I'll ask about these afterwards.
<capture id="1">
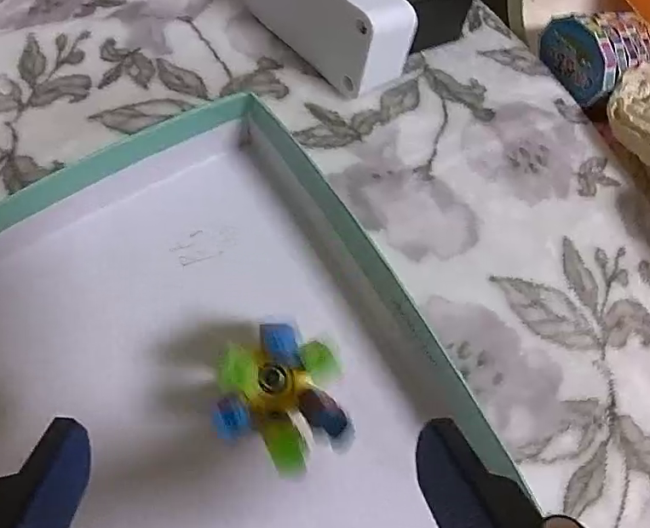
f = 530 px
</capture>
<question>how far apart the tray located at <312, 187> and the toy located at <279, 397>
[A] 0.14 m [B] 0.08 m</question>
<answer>B</answer>
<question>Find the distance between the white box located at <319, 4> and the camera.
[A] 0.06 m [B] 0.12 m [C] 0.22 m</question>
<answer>C</answer>
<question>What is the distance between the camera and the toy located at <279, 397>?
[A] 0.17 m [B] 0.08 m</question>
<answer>A</answer>
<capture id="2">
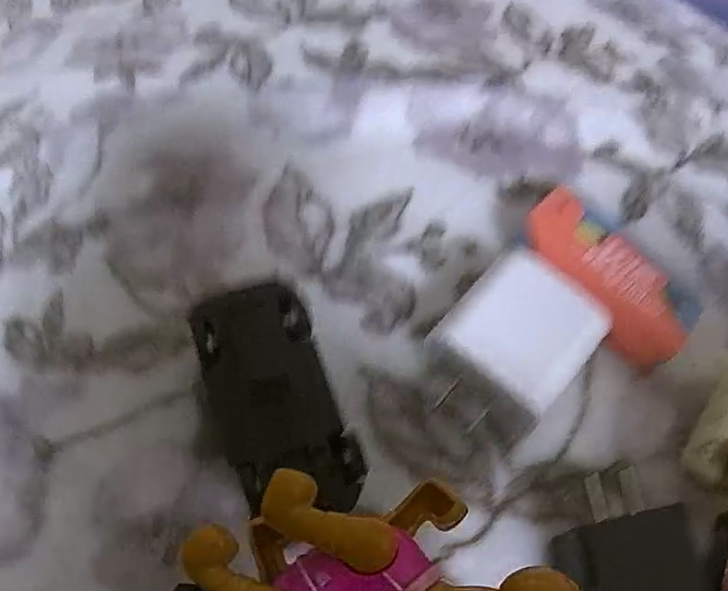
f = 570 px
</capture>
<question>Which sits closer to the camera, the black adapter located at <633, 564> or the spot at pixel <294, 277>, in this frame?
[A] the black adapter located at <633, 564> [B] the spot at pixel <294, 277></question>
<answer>A</answer>
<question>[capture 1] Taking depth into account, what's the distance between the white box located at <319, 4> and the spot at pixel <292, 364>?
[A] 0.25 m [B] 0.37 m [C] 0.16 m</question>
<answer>C</answer>
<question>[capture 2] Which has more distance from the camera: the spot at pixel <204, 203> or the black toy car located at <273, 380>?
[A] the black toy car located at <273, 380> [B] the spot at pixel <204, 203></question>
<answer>B</answer>
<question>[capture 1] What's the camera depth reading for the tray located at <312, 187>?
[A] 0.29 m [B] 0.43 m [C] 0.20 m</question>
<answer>C</answer>
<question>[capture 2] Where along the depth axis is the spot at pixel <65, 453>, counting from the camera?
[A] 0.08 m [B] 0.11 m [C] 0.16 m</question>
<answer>C</answer>
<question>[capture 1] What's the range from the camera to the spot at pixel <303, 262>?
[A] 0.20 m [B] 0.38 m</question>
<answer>A</answer>
